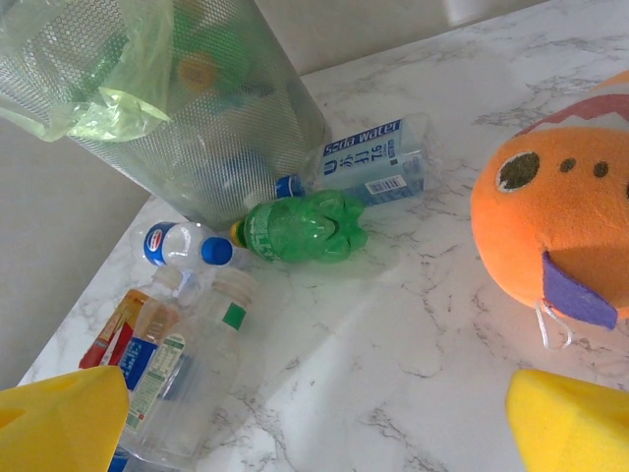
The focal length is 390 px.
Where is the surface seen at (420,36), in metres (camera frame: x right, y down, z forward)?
(0.138, -0.263, 0.500)

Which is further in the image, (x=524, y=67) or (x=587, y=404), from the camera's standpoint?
(x=524, y=67)

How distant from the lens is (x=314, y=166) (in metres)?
0.356

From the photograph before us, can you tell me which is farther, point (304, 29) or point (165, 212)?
point (165, 212)

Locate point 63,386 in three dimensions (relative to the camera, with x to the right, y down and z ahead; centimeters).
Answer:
(-5.2, 3.0, 7.9)

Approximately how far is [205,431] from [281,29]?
0.537m

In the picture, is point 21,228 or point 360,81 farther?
point 21,228

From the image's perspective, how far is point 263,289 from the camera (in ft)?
1.258

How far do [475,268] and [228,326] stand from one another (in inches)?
8.11

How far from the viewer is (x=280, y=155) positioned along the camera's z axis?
399mm

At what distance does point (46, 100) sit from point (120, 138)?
2.20 inches

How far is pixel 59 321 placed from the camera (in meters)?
0.647

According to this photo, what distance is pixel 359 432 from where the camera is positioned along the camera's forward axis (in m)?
0.253

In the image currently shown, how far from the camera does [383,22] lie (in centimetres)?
50.2

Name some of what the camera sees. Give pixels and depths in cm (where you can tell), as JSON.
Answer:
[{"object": "orange fish toy", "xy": [555, 226], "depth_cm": 16.9}, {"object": "fallen green bottle", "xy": [305, 228], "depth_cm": 31.5}, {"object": "blue-labelled soda water bottle", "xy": [369, 162]}, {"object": "small blue-capped bottle", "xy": [177, 246], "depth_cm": 43.2}]

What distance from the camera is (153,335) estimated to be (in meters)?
0.346

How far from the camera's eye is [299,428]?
10.95 inches

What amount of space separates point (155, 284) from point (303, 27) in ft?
1.346
